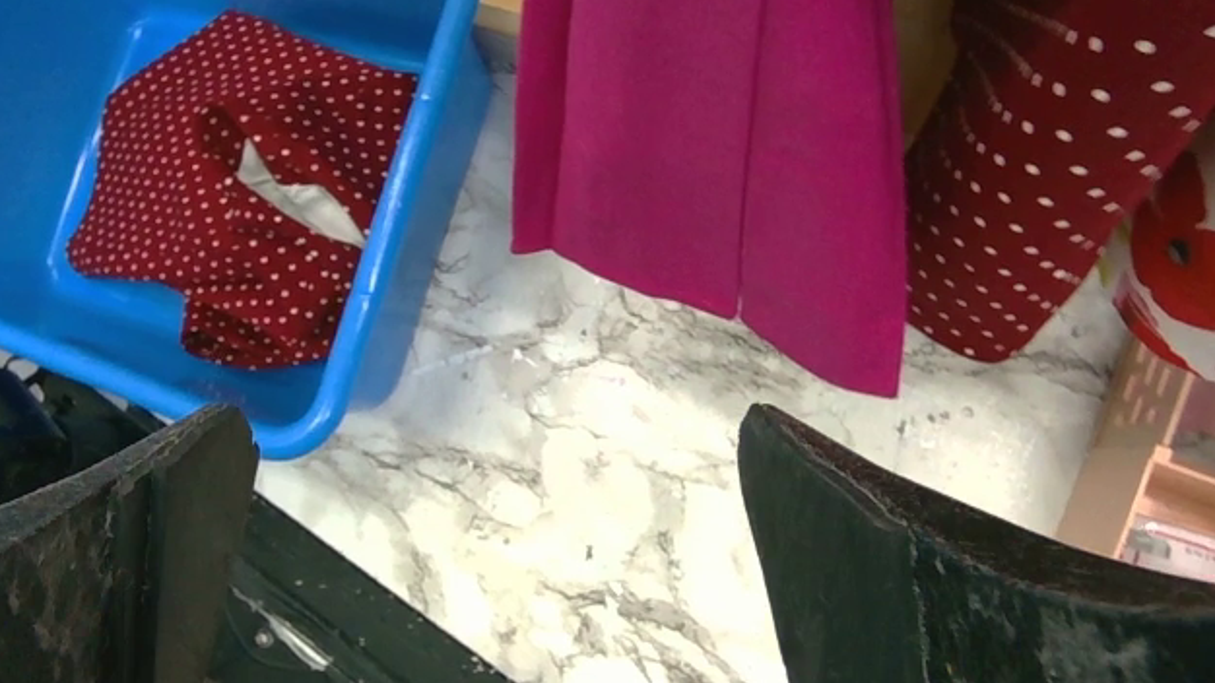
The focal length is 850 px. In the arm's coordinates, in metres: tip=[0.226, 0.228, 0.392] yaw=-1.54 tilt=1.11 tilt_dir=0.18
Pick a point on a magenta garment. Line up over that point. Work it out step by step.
Magenta garment: pixel (707, 72)
Where the gripper would land: (705, 474)
Offset right in the image ≈ 0.038 m
Offset up in the image ≈ 0.094 m
Image right, in the arm's axes = (cos(yaw), sin(yaw)) = (cos(-1.54), sin(-1.54)) = (0.031, -1.000)
Image up, in the arm's axes = (-sin(yaw), cos(yaw)) = (1.000, 0.031)
Move = offset right × image right + offset up × image up = 0.038 × (0.031, -1.000) + 0.094 × (1.000, 0.031) = (0.095, -0.035) m
Target = tip + move = (0.226, 0.228) + (0.095, -0.035) = (0.321, 0.193) m
Length of the move = √(0.095² + (-0.035)²) = 0.101 m
Lined up already (within 0.02 m)? 0.101 ≥ 0.02, so no
